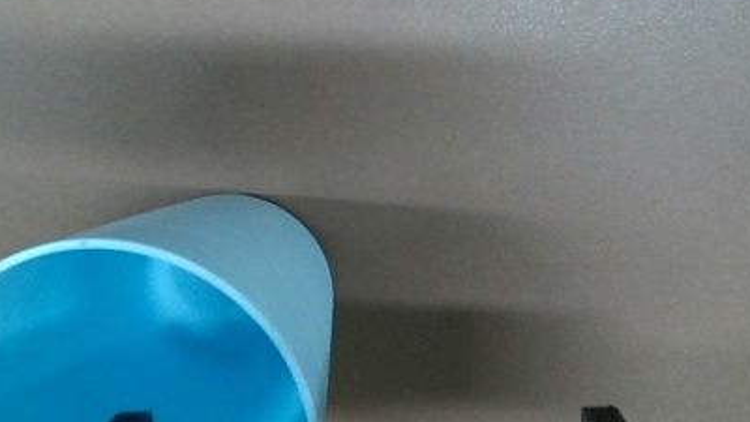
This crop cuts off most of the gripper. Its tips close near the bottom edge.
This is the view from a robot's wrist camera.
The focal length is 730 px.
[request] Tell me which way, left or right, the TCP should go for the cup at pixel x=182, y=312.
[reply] left
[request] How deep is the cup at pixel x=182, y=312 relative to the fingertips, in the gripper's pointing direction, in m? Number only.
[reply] 0.05
